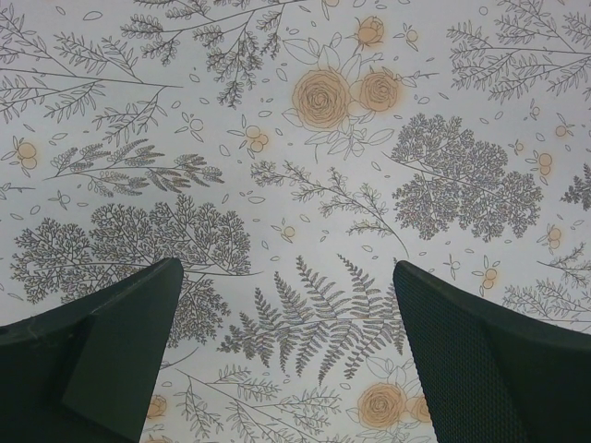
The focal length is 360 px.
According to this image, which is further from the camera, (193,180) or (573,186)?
(573,186)

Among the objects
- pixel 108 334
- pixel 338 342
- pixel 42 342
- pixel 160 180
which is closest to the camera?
pixel 42 342

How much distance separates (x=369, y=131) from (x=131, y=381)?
0.210 m

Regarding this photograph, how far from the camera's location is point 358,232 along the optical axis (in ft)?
0.855

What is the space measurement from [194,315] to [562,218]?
0.291 metres

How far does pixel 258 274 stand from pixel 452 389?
17.3cm

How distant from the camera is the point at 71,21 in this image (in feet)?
0.712

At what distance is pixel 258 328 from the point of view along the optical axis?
26.1 centimetres

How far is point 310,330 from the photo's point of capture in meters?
0.267

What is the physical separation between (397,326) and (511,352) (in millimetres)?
216

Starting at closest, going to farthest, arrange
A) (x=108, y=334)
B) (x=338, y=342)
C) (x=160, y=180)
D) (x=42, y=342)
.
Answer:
1. (x=42, y=342)
2. (x=108, y=334)
3. (x=160, y=180)
4. (x=338, y=342)

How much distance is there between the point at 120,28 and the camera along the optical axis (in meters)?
0.221

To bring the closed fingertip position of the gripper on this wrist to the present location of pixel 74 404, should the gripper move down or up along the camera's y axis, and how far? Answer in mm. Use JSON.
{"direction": "down", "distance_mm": 21}

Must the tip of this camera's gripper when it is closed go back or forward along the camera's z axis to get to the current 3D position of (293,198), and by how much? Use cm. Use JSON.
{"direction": "forward", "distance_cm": 10.1}

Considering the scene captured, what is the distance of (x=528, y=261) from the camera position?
11.14 inches

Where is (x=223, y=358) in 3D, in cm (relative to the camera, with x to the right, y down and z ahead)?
(-4.6, 9.7, 26.1)

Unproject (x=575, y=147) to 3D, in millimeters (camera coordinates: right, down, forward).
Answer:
(220, -60, 274)

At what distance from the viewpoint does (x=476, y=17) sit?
25.0 cm

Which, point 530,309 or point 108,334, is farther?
point 530,309

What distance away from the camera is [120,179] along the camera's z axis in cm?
23.4

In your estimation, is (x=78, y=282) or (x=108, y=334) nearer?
(x=108, y=334)

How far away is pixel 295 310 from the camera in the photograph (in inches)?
10.35

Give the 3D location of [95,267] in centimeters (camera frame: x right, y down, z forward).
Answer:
(-12.8, 2.8, 24.0)

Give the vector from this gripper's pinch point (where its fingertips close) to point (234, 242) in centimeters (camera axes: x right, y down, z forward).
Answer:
(-3.6, -0.6, 10.0)

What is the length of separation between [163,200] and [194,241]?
34mm

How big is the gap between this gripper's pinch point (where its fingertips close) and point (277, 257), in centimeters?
10.6

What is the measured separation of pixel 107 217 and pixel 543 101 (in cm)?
32.1
